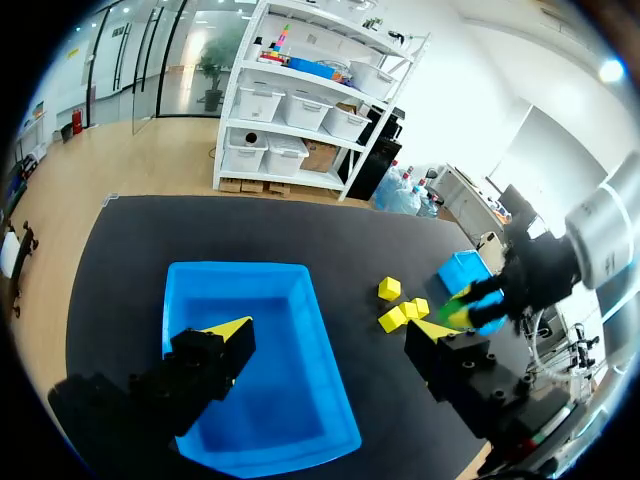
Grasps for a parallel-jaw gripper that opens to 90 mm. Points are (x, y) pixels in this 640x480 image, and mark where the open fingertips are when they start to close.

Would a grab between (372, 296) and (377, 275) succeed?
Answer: No

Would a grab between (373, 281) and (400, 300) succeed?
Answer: Yes

